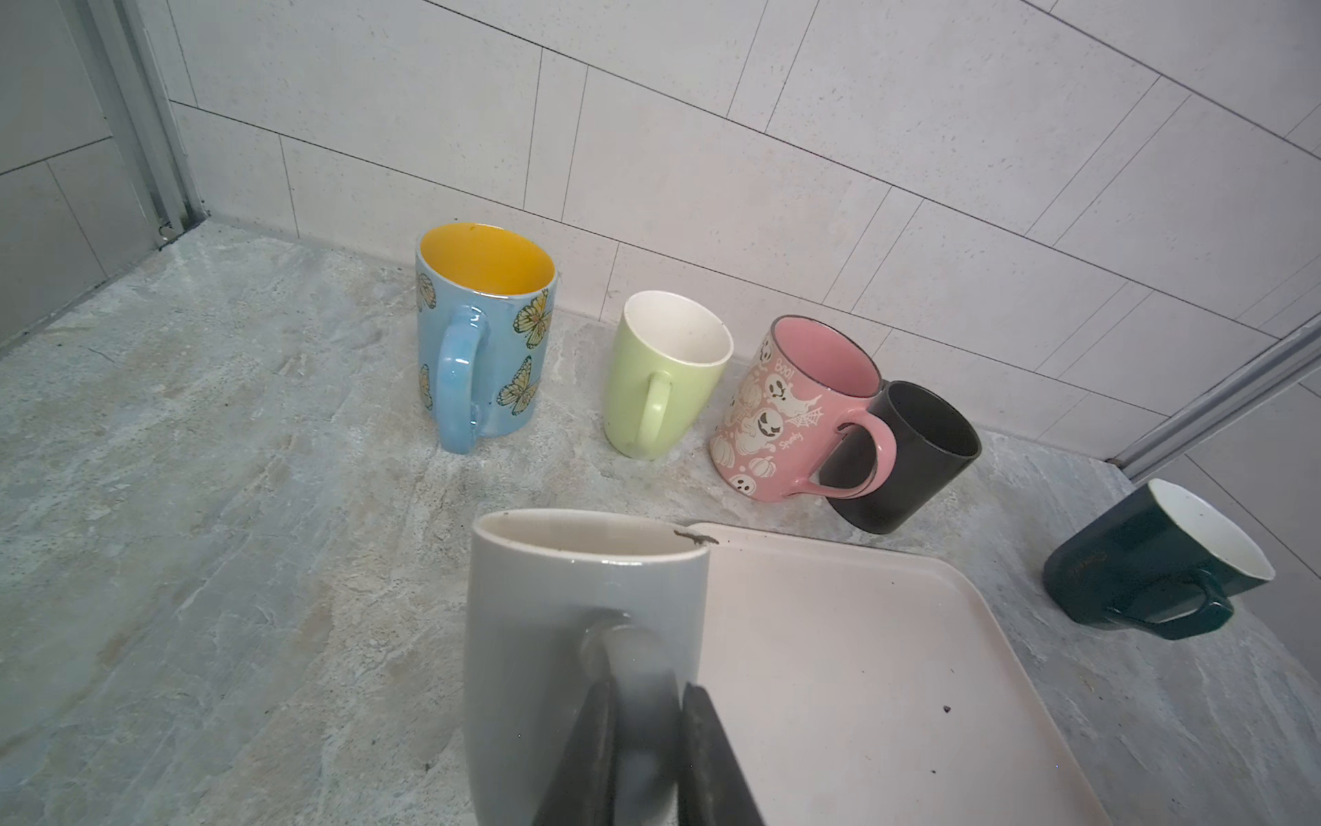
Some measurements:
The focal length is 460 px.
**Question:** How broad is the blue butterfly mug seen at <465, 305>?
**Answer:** roughly 7.9 cm

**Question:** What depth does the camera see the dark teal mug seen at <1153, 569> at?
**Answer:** roughly 35.0 cm

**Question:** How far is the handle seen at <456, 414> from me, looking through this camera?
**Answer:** roughly 25.9 cm

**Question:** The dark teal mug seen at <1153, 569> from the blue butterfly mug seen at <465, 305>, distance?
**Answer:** roughly 52.5 cm

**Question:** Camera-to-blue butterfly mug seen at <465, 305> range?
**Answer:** roughly 26.0 cm

